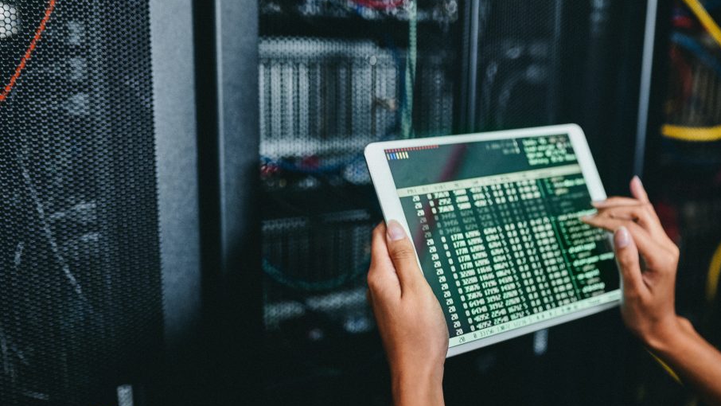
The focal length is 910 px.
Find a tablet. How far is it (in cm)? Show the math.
Pixel: (500, 227)
Edge pixels: (384, 142), (607, 308)
Span in pixels = √((607 − 384)² + (308 − 142)²) = 278 px
Physical span ≈ 26.0 cm
Distance from the camera = focal length × physical span / span in pixels = 910 × 26.0 / 278 = 85.1 cm
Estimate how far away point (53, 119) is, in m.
0.717
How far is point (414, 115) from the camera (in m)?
0.909
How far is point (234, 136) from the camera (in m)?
0.775
